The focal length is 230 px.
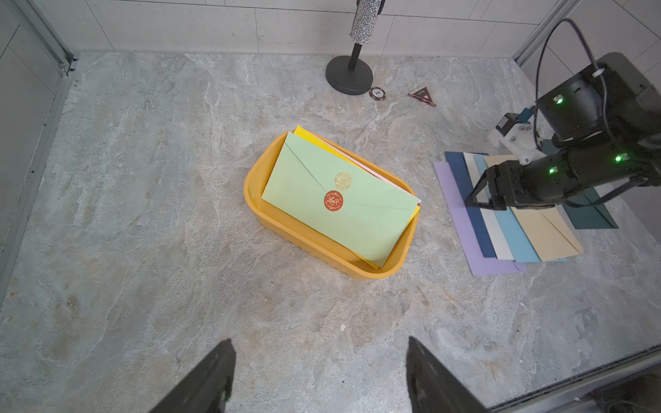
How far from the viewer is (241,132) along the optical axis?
0.417 metres

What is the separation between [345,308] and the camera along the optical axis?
32.6 cm

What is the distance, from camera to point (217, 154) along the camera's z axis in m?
0.392

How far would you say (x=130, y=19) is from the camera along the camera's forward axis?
43.8 centimetres

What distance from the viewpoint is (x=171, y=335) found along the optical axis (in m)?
0.286

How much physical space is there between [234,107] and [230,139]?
0.072m

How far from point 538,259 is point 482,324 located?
17.0cm

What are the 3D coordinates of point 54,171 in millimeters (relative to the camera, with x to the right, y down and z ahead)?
(-400, -61, 344)

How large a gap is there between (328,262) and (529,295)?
1.097ft

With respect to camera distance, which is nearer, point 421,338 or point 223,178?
point 421,338

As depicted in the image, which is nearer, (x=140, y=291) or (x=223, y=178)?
(x=140, y=291)

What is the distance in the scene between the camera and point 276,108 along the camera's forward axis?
17.78 inches

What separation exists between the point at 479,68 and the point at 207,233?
756 mm

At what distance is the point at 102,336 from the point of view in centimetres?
27.6

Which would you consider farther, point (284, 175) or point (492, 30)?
point (492, 30)

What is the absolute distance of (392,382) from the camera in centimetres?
29.9

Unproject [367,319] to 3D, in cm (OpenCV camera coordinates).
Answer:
(6.4, 13.8, 32.5)

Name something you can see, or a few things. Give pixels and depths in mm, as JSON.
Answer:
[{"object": "fanned envelopes", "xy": [500, 232], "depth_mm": 412}, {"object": "storage box", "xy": [258, 210], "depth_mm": 307}, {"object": "light green envelope", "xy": [340, 203], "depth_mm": 345}, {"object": "yellow envelope", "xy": [311, 138], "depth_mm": 346}, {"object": "mic stand", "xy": [348, 75], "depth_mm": 505}]
